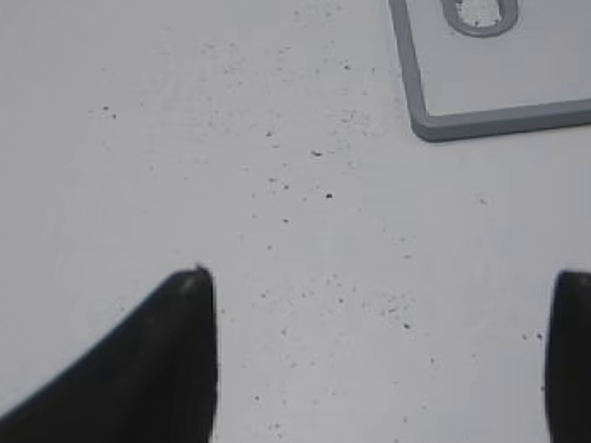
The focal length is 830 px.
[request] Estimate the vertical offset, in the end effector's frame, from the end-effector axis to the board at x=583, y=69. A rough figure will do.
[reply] Down: 56 mm
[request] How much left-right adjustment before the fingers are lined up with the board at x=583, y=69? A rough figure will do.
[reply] Right: 106 mm
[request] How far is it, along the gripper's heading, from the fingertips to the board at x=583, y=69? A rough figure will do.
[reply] Approximately 306 mm
